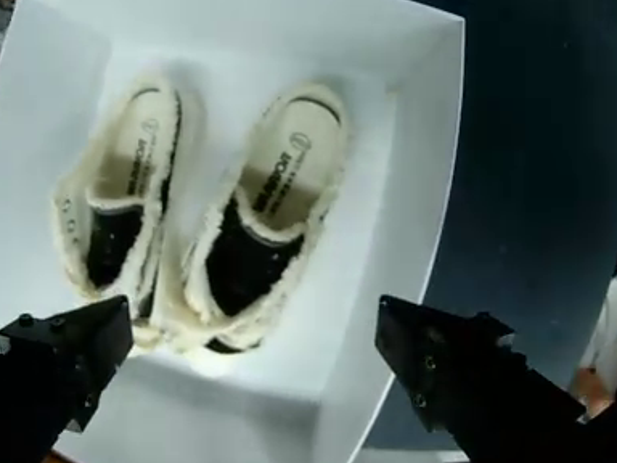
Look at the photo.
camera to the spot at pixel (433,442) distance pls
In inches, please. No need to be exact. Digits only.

14

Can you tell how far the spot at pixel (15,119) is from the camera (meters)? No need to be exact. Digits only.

0.17

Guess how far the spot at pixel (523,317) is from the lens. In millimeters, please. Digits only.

319

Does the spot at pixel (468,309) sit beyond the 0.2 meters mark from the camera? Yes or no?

Yes

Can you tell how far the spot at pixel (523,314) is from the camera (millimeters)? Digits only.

318

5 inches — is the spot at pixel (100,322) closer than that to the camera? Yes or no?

Yes

